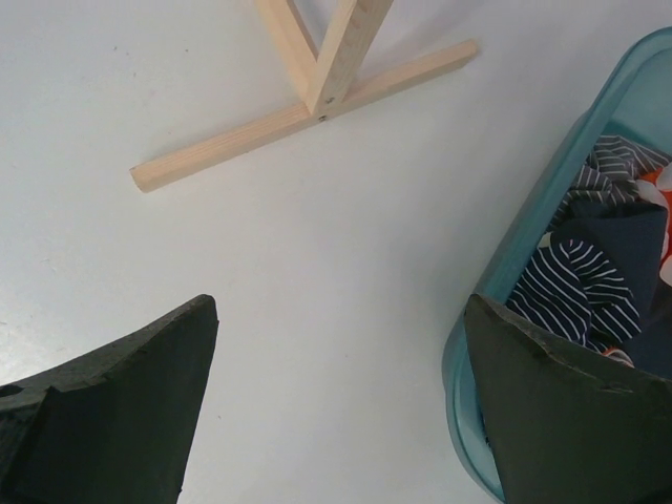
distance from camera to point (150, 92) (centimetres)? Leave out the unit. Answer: 31.8
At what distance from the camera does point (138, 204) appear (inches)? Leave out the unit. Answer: 12.2
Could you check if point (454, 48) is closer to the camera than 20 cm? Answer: no
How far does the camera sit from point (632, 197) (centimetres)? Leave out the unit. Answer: 34.2
